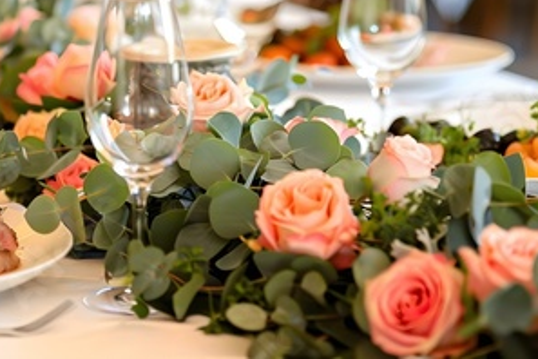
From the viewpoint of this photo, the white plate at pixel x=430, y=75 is 2.06 m away.
